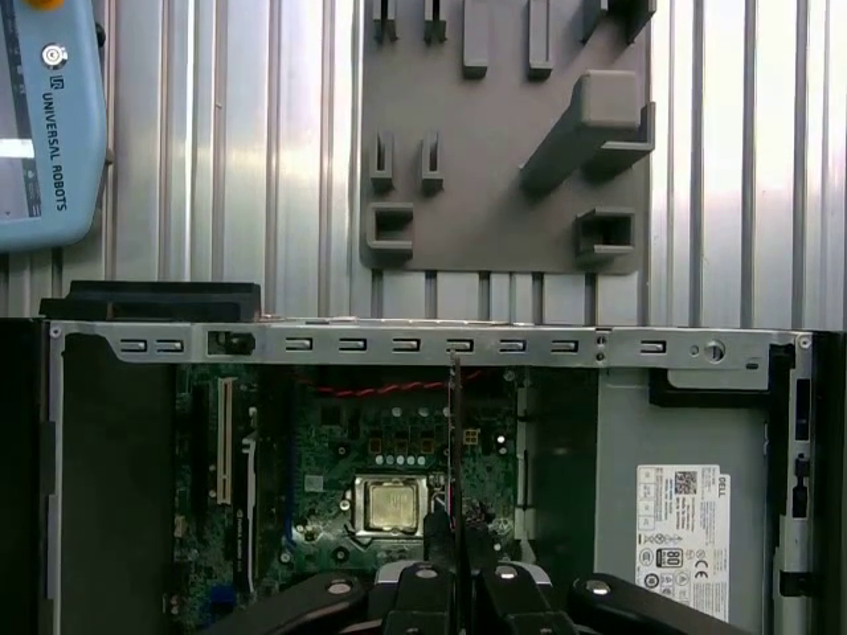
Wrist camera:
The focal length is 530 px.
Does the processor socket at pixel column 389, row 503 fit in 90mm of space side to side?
yes
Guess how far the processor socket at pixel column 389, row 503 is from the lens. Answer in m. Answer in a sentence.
The camera is separated from the processor socket at pixel column 389, row 503 by 0.367m.
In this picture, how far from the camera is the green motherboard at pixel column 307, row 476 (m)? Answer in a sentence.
The distance from the camera to the green motherboard at pixel column 307, row 476 is 0.371m.
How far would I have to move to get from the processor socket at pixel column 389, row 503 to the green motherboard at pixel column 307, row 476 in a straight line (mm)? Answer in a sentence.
The distance from the processor socket at pixel column 389, row 503 to the green motherboard at pixel column 307, row 476 is 61mm.
